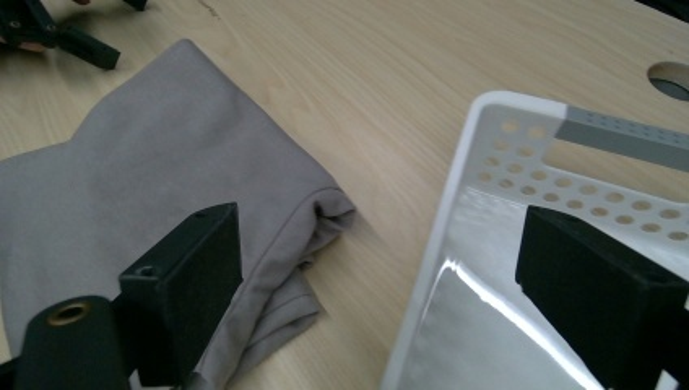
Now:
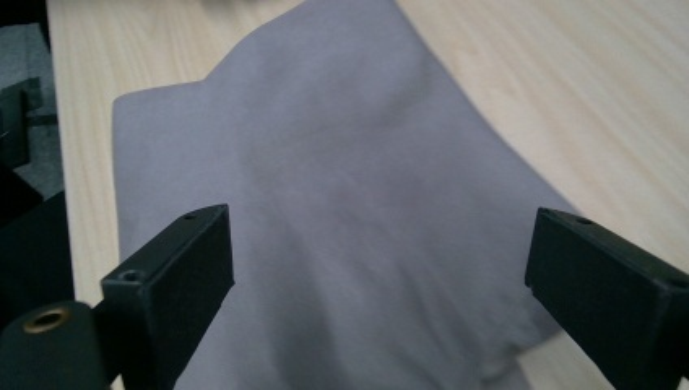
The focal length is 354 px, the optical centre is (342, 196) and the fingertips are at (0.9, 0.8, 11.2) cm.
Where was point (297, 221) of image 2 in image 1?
[134, 219]
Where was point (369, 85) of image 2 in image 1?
[193, 121]
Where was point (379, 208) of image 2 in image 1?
[199, 201]
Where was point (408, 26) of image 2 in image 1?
[221, 76]
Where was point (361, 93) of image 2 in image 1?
[187, 127]
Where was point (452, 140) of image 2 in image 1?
[256, 147]
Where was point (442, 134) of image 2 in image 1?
[249, 144]
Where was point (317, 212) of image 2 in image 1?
[151, 211]
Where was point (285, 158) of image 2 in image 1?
[126, 180]
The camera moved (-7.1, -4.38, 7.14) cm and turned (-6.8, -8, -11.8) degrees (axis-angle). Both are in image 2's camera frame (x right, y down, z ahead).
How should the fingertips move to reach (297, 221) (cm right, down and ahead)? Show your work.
In image 1: (134, 219)
Lens distortion: small
Corrected for the turn = (134, 219) rotated by (6.8, 8, 11.8) degrees = (198, 142)
Shift in x = 198 - 297 = -99 px
Pixels from centre = 198 - 342 = -144 px
Depth = (focal length * move right - pixels from centre * move ahead) / shift = (354 * (-7.1) - (-144) * 7.14) / (-99) = (-2513.4 - (-1028.16)) / (-99) = -1485.24 / (-99) = 15.0 cm
Right of the camera = (x - centre x) * depth / focal length = (297 - 342) * 15.0 / 354 = -1.9 cm
Down from the camera = (y - centre y) * depth / focal length = (221 - 196) * 15.0 / 354 = 1.1 cm
From the fingertips = (right, down, depth) - fingertips = (-1.9, 1.1, 15.0) - (0.9, 0.8, 11.2) = (-2.8, 0.3, 3.8) cm
Between the fingers? no
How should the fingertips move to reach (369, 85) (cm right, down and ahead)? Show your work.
In image 1: (193, 121)
Lens distortion: small
Corrected for the turn = (193, 121) rotated by (6.8, 8, 11.8) degrees = (266, 56)
Shift in x = 266 - 369 = -103 px
Pixels from centre = 266 - 342 = -76 px
Depth = (focal length * move right - pixels from centre * move ahead) / shift = (354 * (-7.1) - (-76) * 7.14) / (-103) = (-2513.4 - (-542.64)) / (-103) = -1970.76 / (-103) = 19.1 cm
Right of the camera = (x - centre x) * depth / focal length = (369 - 342) * 19.1 / 354 = 1.5 cm
Down from the camera = (y - centre y) * depth / focal length = (85 - 196) * 19.1 / 354 = -6.0 cm
From the fingertips = (right, down, depth) - fingertips = (1.5, -6.0, 19.1) - (0.9, 0.8, 11.2) = (0.6, -6.8, 7.9) cm
Between the fingers? no
